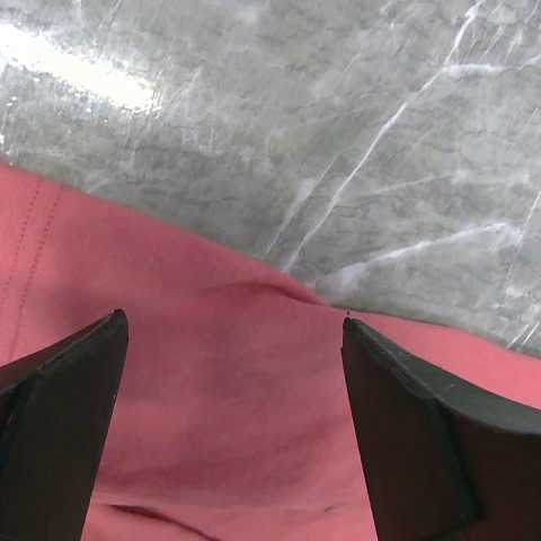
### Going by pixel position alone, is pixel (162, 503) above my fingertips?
No.

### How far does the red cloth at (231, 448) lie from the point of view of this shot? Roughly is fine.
Looking through the camera, the red cloth at (231, 448) is about 193 mm away.

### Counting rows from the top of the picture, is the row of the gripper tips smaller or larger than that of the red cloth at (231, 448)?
The row number is smaller for the gripper tips.

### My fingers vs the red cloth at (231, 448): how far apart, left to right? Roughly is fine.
The TCP must translate sideways to align with the red cloth at (231, 448), by 2 mm left.

